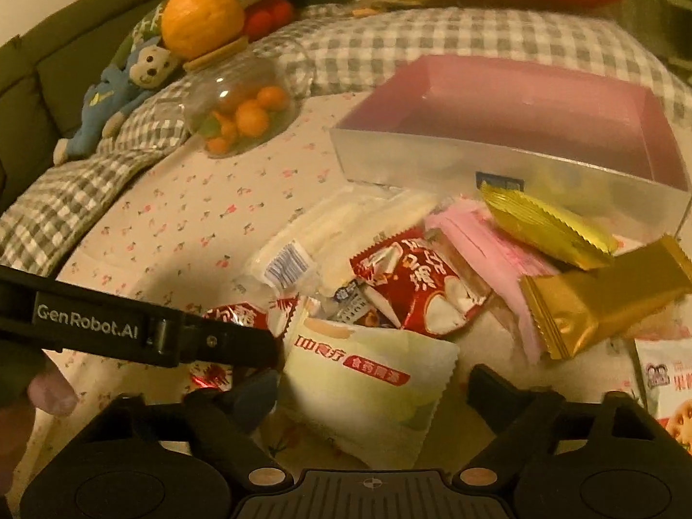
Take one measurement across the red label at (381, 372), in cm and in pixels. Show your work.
True size: about 2.9 cm
Endpoints: (345, 359), (407, 382)
Apparent size = sqrt((407 - 345)^2 + (382 - 359)^2) = 66 px
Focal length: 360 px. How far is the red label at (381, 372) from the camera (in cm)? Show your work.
Depth = focal length * true size / apparent size = 360 * 2.9 / 66 = 15.8 cm
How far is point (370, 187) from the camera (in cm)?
27.6
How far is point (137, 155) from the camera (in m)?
0.384
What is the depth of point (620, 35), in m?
0.298
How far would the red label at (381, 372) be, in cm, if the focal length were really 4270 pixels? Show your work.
Depth = focal length * true size / apparent size = 4270 * 2.9 / 66 = 187.6 cm
